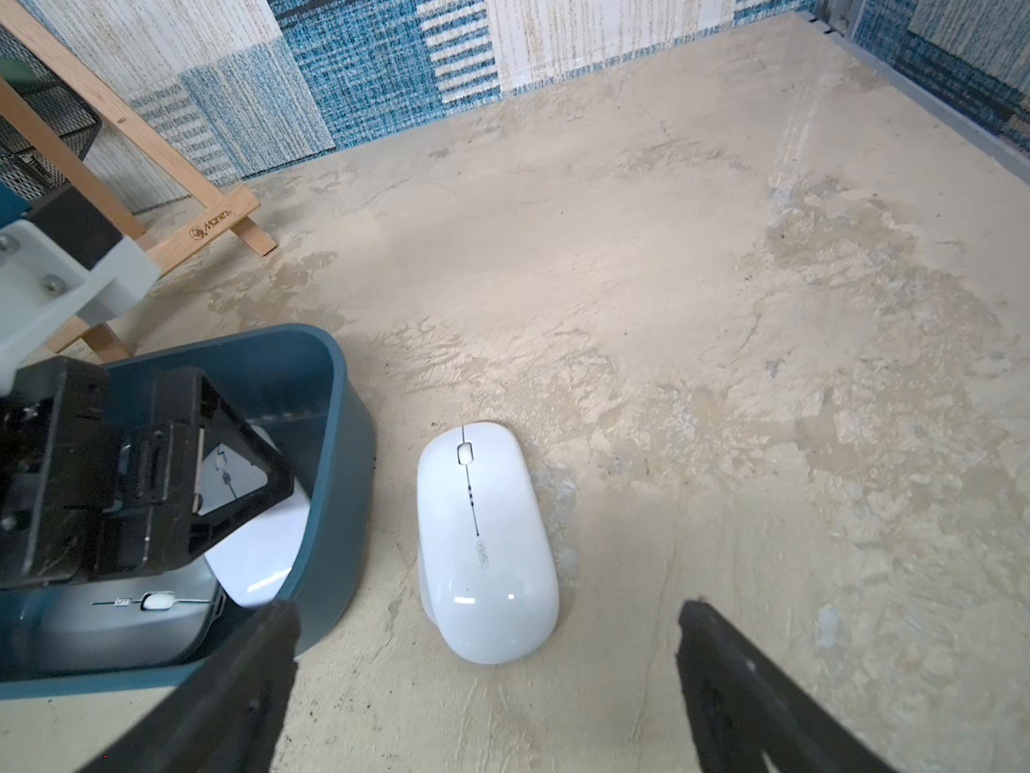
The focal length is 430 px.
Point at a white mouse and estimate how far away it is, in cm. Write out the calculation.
Location: (488, 578)
Opposite edges: (418, 558), (545, 530)
Apparent size = √((545 − 418)² + (558 − 530)²) = 130 px
True size ≈ 5.9 cm
Distance = focal length × true size / apparent size = 430 × 5.9 / 130 = 19.5 cm
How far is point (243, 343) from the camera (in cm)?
25.6
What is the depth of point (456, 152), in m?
0.439
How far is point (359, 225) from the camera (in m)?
0.413
